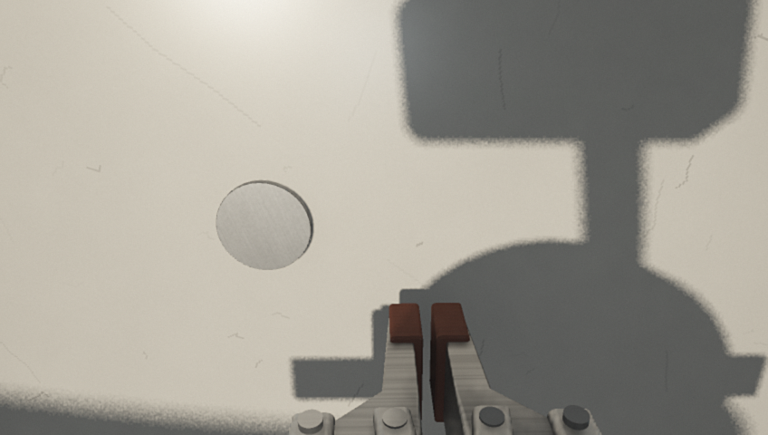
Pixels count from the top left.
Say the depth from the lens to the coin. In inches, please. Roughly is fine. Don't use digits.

Five inches.

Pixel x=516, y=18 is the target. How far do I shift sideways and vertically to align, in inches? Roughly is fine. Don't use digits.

One inch to the right, three inches up.

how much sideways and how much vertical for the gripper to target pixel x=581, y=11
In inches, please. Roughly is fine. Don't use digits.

One inch to the right, three inches up.

